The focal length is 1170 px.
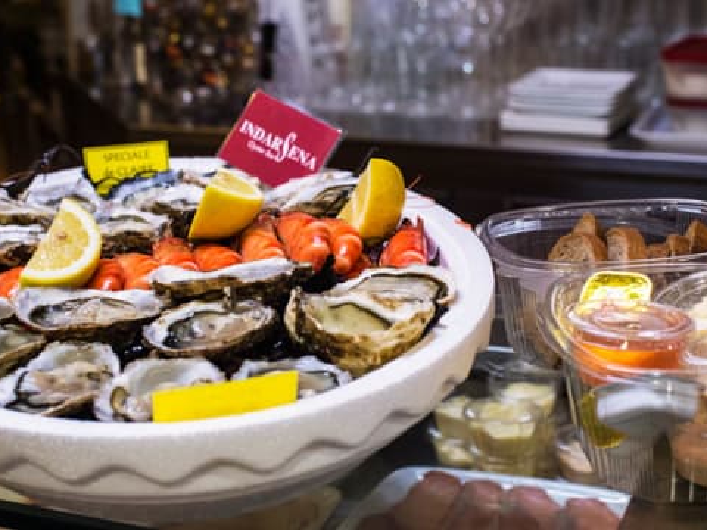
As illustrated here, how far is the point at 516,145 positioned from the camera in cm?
261

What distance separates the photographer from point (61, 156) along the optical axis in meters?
1.44

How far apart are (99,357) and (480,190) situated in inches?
70.9

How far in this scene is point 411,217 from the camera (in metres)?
1.19

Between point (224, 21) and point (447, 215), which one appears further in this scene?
point (224, 21)

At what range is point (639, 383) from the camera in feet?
2.89

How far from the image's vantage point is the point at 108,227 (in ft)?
3.84

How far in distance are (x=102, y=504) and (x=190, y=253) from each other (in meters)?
0.33

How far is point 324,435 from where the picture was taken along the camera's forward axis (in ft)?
2.68

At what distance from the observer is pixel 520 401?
42.7 inches

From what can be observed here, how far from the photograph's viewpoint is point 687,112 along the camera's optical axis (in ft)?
8.58

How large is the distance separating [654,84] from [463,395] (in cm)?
215

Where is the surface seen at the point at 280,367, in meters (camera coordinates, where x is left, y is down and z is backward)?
(0.06, 0.08, -0.89)

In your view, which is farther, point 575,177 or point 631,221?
point 575,177

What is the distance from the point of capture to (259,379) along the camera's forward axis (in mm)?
830

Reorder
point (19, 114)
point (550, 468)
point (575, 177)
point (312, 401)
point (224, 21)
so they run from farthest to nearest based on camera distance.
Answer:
point (19, 114), point (224, 21), point (575, 177), point (550, 468), point (312, 401)

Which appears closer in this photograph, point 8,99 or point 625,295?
point 625,295

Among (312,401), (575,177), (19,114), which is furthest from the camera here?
(19,114)

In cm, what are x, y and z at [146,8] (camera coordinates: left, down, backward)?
(56, -70, -320)

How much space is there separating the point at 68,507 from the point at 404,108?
2191 millimetres

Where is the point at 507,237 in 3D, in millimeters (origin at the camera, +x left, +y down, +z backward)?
(-160, -28, -1215)

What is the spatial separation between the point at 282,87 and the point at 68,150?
173cm

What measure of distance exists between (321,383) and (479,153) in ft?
5.91
